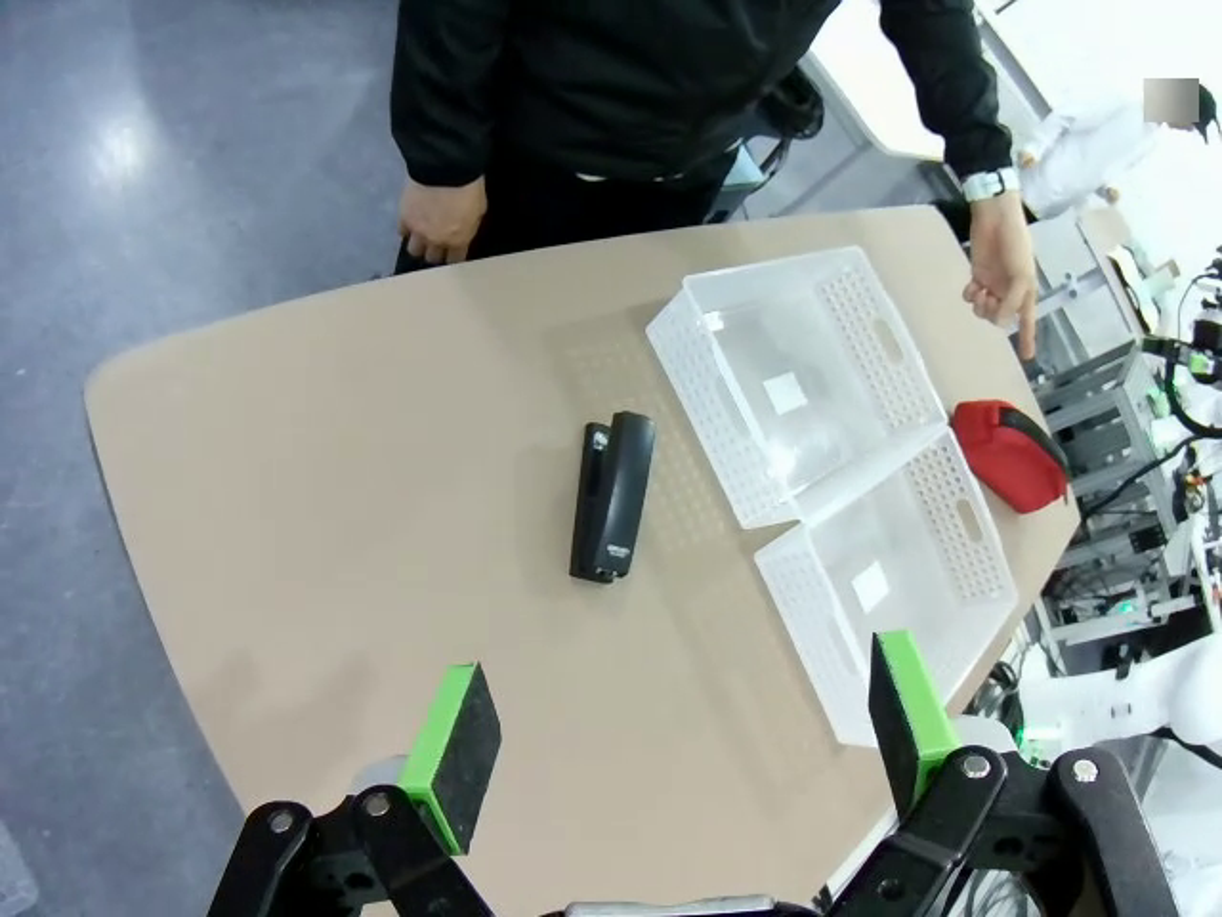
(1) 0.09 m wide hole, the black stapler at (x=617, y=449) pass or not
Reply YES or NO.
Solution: YES
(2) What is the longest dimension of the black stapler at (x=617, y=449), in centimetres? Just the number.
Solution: 11.7
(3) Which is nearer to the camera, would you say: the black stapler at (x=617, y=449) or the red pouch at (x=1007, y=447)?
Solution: black stapler
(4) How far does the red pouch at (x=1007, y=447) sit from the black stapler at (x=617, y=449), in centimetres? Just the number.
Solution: 57.6
